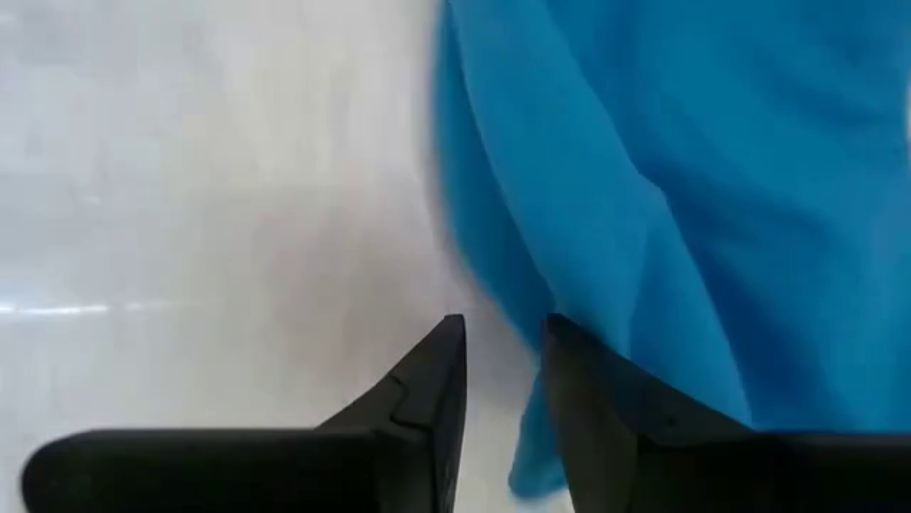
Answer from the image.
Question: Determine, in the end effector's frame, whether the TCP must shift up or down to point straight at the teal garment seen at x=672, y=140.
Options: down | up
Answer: up

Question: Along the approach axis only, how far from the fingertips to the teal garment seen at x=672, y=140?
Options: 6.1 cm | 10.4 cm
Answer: 6.1 cm

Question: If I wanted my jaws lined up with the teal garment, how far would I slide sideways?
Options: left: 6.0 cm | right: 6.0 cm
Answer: right: 6.0 cm

